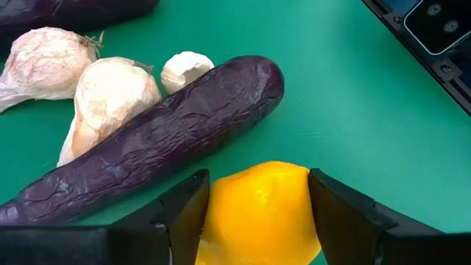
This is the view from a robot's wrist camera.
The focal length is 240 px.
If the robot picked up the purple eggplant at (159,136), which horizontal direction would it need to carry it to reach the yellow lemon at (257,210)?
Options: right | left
right
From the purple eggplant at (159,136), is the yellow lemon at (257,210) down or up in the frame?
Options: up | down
down
